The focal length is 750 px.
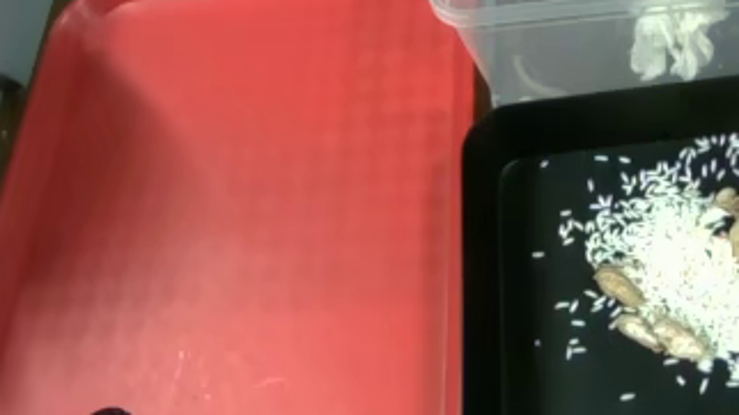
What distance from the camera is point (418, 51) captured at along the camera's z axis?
1.456ft

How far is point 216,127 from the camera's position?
0.476 m

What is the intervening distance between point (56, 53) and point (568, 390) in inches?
16.02

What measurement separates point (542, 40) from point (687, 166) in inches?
4.04

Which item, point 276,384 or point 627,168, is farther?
point 276,384

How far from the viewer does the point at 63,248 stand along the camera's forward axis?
0.483 metres

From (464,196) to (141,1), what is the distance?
311 millimetres

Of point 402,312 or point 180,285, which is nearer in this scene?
point 402,312

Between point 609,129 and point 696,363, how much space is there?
12.2 centimetres

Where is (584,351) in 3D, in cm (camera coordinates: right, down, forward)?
(10.1, 6.8, 34.1)

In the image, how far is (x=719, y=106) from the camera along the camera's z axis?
341 millimetres

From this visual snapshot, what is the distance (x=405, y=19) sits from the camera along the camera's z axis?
45.7 centimetres

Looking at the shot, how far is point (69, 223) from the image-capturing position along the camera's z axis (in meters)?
0.488

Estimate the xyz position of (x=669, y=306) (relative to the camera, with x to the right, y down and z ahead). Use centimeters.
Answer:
(14.0, 4.6, 33.2)

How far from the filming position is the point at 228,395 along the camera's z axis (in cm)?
40.3

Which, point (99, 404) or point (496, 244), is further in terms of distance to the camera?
point (99, 404)

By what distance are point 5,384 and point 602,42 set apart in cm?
37.5

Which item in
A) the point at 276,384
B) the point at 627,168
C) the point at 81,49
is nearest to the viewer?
the point at 627,168

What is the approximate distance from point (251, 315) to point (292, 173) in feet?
0.274

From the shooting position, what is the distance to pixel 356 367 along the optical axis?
0.382 meters

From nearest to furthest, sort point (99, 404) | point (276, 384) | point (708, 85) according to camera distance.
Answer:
point (708, 85)
point (276, 384)
point (99, 404)

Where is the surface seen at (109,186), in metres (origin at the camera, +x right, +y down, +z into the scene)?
(-0.156, -0.014, 0.488)

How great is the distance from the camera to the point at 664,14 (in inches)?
11.49
